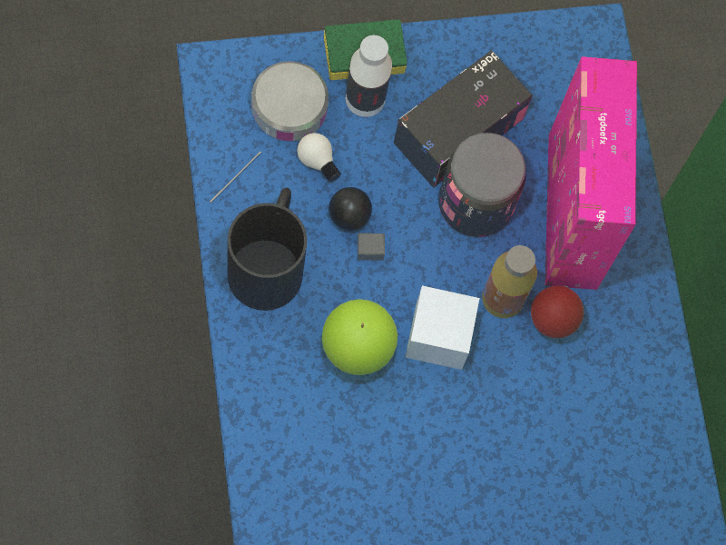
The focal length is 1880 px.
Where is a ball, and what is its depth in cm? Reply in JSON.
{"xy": [557, 312], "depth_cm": 200.0}
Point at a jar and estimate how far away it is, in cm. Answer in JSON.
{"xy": [482, 184], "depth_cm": 198.5}
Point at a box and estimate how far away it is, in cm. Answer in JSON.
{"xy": [461, 114], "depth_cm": 205.3}
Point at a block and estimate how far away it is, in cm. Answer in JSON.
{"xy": [370, 246], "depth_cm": 204.6}
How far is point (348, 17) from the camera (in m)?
2.962
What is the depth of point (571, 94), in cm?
198.3
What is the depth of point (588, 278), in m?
2.036
